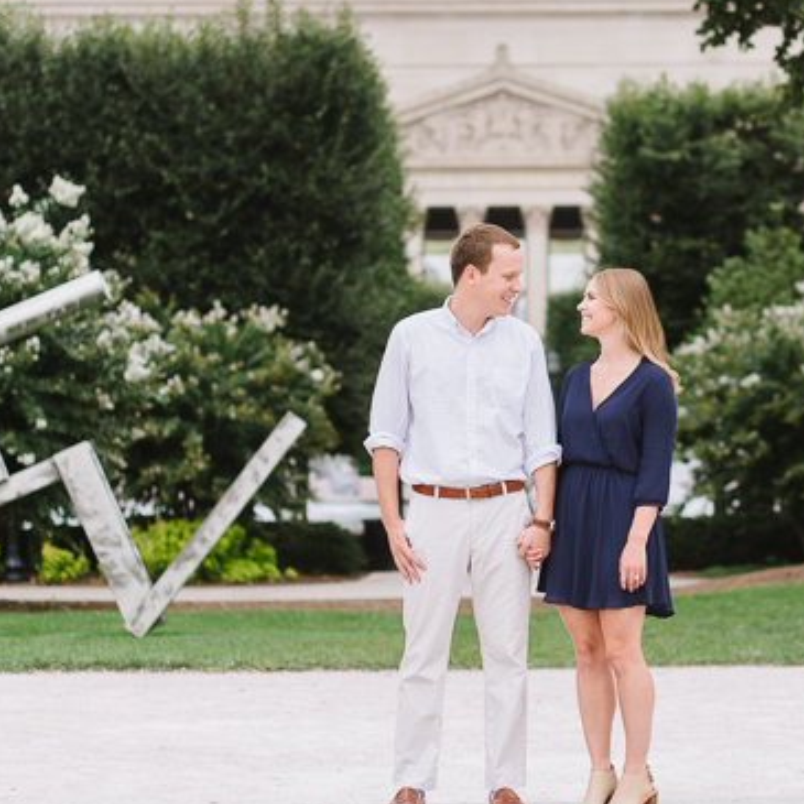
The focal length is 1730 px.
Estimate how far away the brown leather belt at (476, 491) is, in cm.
569.1
